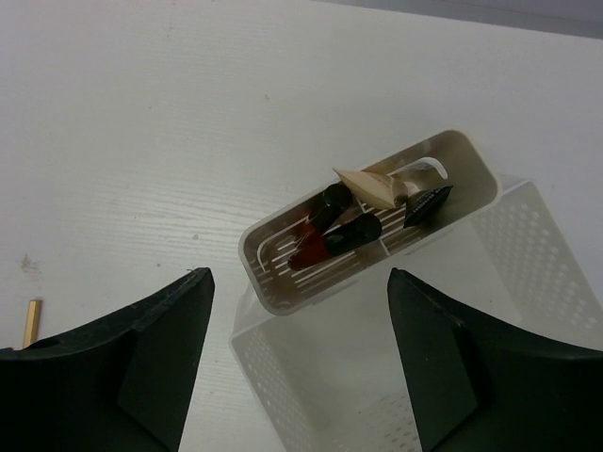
Seen from the camera, the white box at <528, 273> lies at a depth of 0.26 m.
Taken left-right from the claw, the white box at <528, 273> is located 0.16 m to the right.
